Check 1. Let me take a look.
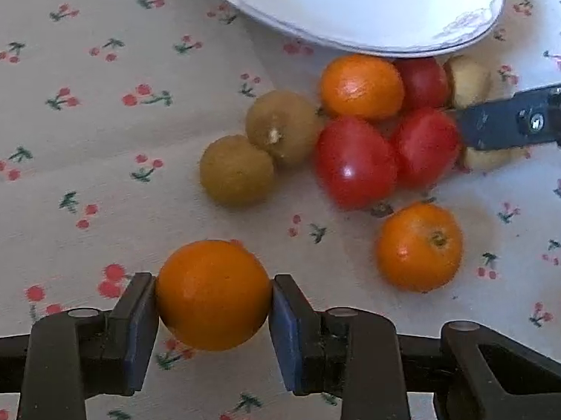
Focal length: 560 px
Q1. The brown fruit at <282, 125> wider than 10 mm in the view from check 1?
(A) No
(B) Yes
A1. (B) Yes

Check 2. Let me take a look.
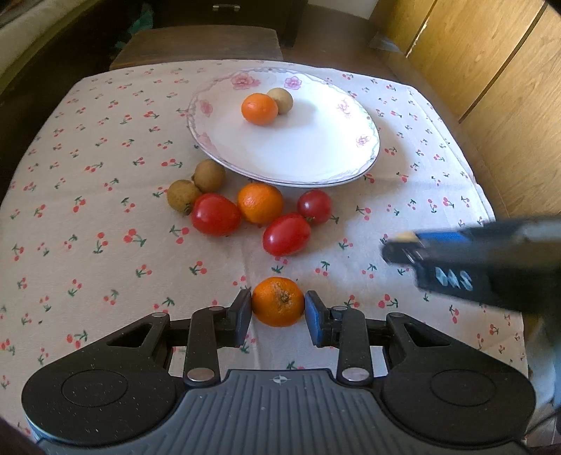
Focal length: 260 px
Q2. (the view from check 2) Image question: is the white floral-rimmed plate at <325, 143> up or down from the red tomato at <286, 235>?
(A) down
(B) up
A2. (B) up

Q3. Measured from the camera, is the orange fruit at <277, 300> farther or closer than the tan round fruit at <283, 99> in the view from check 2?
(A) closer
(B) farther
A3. (A) closer

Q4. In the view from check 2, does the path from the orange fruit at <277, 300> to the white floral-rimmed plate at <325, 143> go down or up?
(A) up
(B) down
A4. (A) up

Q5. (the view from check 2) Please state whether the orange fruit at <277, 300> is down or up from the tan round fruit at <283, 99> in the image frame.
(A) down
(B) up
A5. (A) down

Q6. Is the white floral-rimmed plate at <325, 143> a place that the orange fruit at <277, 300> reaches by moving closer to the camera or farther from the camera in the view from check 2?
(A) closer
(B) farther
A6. (B) farther

